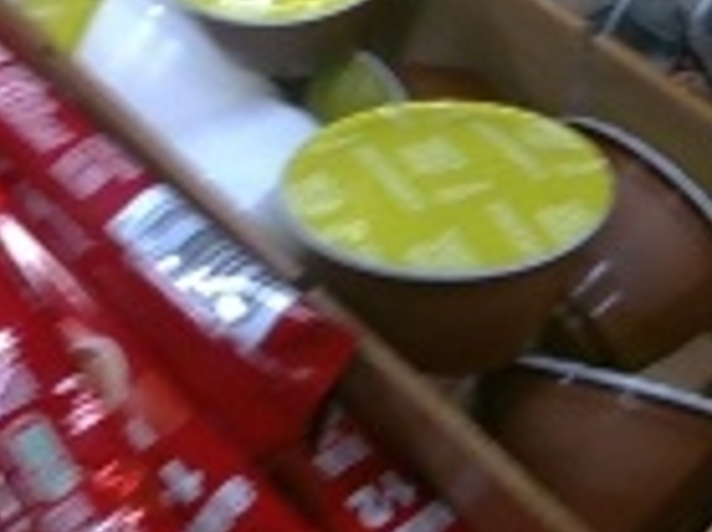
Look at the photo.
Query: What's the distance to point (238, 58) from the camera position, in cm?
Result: Around 21.7 centimeters.
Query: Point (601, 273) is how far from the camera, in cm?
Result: It's 19.8 centimeters away.
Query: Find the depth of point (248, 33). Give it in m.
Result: About 0.196 meters.
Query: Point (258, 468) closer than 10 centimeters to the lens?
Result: No.
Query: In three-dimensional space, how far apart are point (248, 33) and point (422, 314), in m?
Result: I'd say 0.064 meters.
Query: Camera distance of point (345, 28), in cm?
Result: Approximately 20.2 centimeters.
